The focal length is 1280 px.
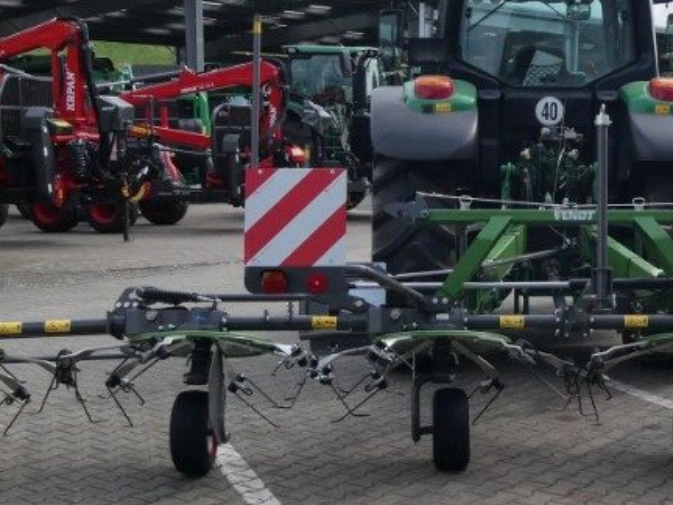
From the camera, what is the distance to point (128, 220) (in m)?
16.9

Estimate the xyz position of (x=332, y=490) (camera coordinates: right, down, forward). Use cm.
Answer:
(-2, 109, 583)

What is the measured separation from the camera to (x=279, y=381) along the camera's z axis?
8.36 metres

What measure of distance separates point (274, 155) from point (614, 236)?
428 inches

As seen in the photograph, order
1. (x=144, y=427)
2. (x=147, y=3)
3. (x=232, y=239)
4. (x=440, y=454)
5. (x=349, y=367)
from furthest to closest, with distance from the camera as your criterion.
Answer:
(x=147, y=3)
(x=232, y=239)
(x=349, y=367)
(x=144, y=427)
(x=440, y=454)

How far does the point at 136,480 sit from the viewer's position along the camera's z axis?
6.12 meters

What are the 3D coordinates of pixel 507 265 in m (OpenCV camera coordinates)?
(1.03, 0.08, 7.70)

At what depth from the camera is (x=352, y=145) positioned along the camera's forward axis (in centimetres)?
1846

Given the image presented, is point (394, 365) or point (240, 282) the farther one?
point (240, 282)

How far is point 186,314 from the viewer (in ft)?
19.9

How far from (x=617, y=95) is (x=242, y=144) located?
10.4 metres

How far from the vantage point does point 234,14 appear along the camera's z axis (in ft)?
135

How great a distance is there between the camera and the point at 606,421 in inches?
274

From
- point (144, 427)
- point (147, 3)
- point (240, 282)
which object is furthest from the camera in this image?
point (147, 3)

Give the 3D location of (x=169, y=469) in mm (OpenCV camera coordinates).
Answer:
(-804, 1057, 6299)

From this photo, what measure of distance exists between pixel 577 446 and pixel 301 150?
12.4 metres

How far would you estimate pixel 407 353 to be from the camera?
614cm

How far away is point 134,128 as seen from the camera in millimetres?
19544

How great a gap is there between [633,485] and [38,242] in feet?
41.2

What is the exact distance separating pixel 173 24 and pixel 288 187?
38106mm

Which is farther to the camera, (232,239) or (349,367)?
(232,239)

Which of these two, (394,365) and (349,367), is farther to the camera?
(349,367)

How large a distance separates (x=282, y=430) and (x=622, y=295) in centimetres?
207
